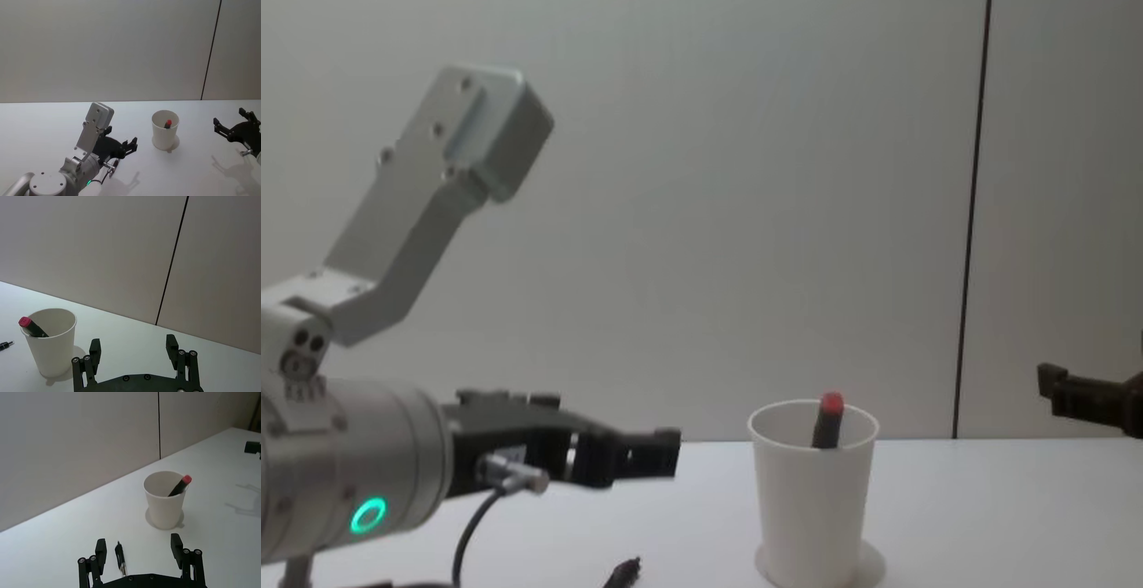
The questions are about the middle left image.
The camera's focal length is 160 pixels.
grip width for the red-capped pen located at (30, 325): 2 cm.
